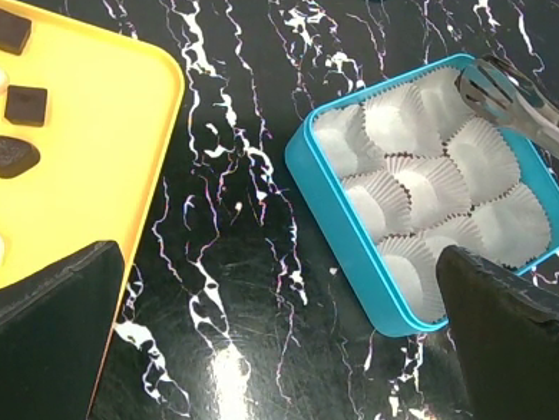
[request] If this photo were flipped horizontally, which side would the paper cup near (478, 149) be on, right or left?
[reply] left
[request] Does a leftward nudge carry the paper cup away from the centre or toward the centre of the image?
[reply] toward the centre
